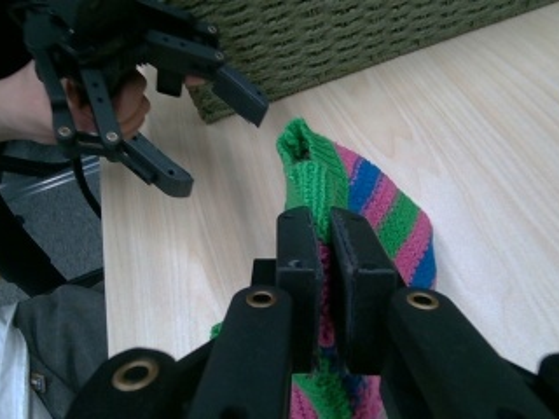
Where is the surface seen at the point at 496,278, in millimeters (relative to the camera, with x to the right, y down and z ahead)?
(132, 42, 228)

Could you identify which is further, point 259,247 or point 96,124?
point 259,247

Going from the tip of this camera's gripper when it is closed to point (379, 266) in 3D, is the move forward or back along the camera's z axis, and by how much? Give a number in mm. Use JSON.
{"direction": "back", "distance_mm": 37}

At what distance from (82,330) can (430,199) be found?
13.18 inches

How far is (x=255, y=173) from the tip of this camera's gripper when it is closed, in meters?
0.204

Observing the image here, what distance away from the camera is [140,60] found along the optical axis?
239 millimetres

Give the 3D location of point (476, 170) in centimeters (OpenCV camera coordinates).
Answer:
(14.1, -2.8, 27.1)

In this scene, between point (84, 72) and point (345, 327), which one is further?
point (84, 72)

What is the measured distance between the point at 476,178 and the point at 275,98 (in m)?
0.184

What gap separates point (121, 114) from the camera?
0.843 feet

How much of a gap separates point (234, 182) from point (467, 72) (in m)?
0.220

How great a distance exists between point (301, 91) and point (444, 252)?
0.642 feet

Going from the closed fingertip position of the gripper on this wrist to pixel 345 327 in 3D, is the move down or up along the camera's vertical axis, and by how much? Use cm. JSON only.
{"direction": "down", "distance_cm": 1.8}

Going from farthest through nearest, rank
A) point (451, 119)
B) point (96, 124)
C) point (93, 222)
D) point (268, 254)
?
point (93, 222) → point (451, 119) → point (268, 254) → point (96, 124)

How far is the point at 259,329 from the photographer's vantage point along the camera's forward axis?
6.2cm

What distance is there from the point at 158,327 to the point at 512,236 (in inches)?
9.42

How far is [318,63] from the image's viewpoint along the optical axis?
334 millimetres

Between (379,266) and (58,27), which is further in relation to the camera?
(58,27)

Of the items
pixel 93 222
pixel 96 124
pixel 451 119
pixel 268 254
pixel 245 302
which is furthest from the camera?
pixel 93 222

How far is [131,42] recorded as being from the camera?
0.229 m

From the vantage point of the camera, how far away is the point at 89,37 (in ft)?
0.707

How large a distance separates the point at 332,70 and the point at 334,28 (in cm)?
3.9

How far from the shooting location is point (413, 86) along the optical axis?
328 millimetres

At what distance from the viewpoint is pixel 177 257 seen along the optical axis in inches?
11.14

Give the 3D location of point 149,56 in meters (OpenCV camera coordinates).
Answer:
(-0.082, -0.097, 0.239)

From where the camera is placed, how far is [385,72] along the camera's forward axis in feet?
1.131

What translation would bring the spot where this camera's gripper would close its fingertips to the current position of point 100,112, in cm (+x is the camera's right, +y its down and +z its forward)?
(-10.6, -5.9, 9.2)
